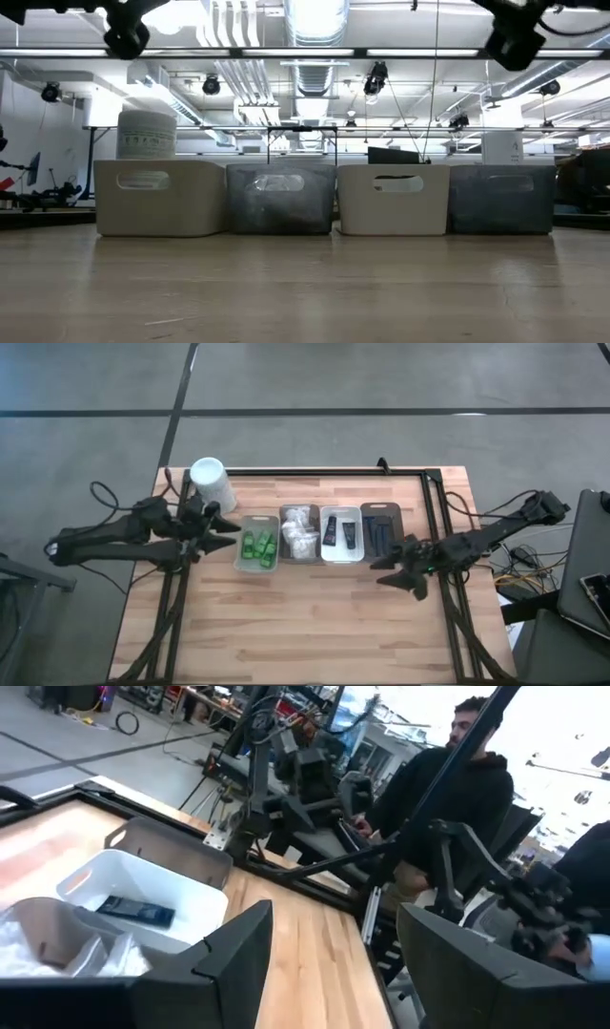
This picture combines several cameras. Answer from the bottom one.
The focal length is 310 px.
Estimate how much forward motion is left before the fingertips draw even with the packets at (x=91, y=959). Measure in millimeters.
167mm.
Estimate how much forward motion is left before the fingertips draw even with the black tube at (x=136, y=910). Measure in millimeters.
308mm.
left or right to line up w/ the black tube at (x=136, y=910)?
Left.
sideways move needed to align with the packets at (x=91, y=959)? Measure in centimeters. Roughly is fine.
24cm to the left.
